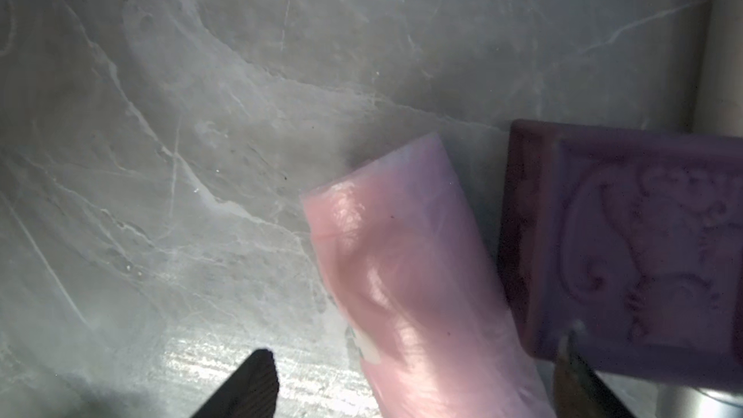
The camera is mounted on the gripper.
Prompt: If someone blew on the purple cube at (646, 233) from the side facing away from the middle of the photo, which way would it drift in the image, right or left?
(a) left
(b) right
Response: (a)

Prompt: A person faces the camera. To push the purple cube at (646, 233) toward the pink roll at (405, 262), which way should they slide it, their right or left?
(a) right
(b) left
Response: (a)

